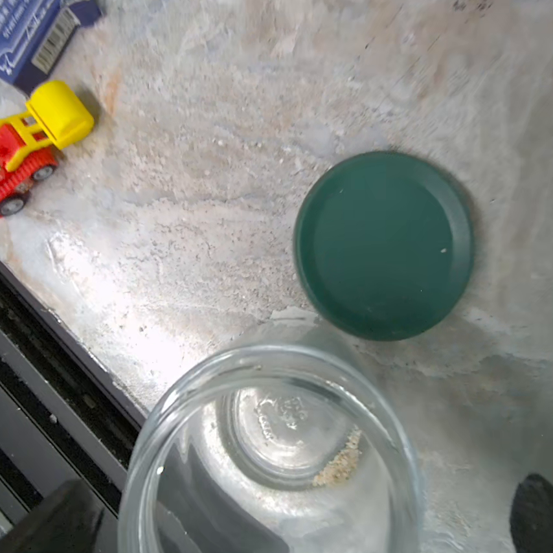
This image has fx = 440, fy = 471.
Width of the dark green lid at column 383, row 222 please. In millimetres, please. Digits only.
80
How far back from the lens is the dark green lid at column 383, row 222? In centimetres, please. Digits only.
19.9
